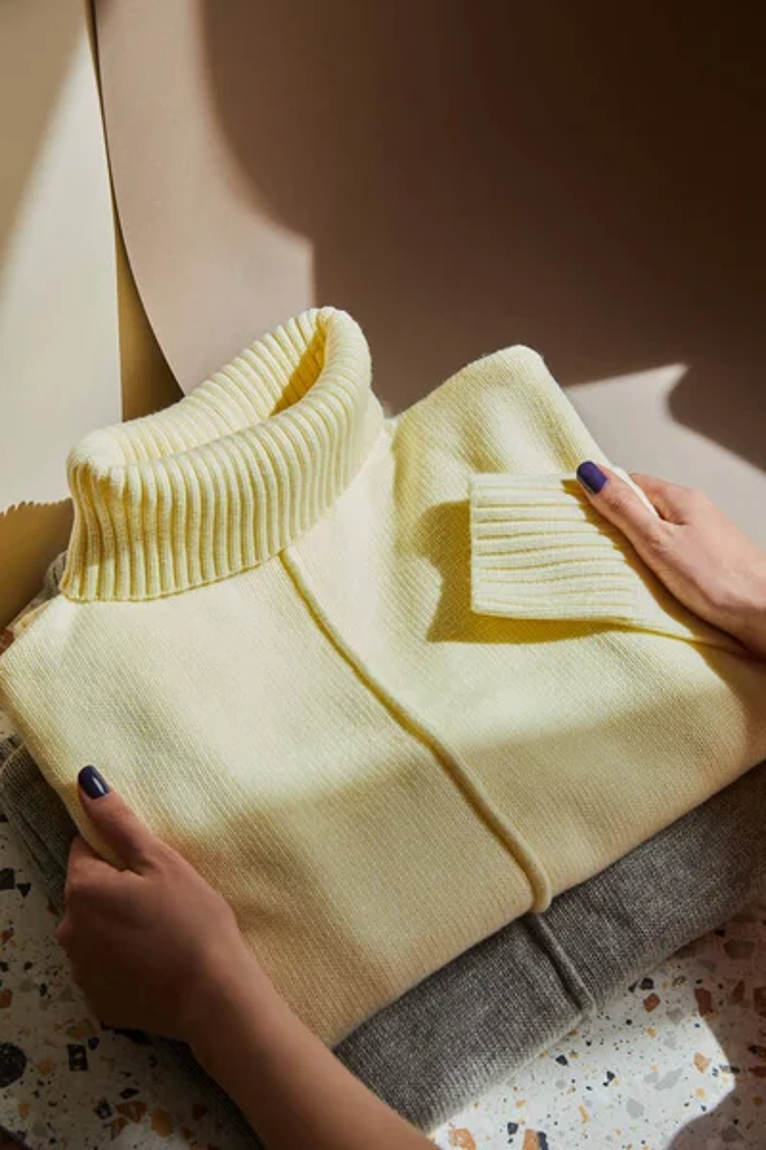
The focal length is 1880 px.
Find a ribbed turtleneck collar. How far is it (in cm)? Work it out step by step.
Position in the image: (223, 466)
Opposite edges: (62, 585), (368, 359)
Apparent size = sqrt((368 - 62)^2 + (585 - 359)^2) = 380 px
Real size: about 19.5 cm
Distance from the camera = focal length * real size / apparent size = 1880 * 19.5 / 380 = 96.5 cm
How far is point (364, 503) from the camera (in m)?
1.02
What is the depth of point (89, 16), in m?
1.02
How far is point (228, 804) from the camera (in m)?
0.89
